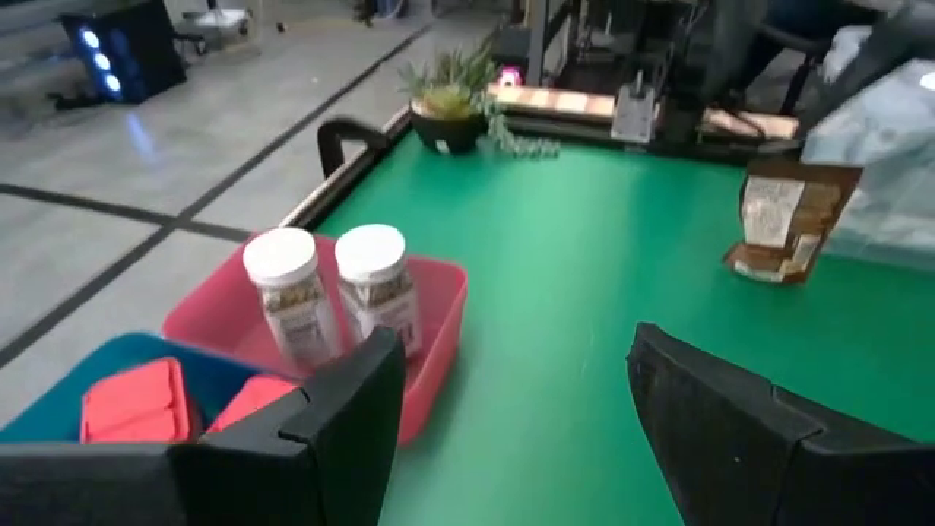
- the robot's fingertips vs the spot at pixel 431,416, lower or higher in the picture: Higher.
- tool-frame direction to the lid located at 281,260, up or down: Down.
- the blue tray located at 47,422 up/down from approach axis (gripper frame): 12.5 cm down.
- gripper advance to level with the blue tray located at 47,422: 13.0 cm.
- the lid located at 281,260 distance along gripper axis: 20.1 cm.
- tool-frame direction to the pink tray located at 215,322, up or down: Down.
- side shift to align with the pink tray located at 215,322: 20.6 cm left.
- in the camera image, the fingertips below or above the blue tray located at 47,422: Above.
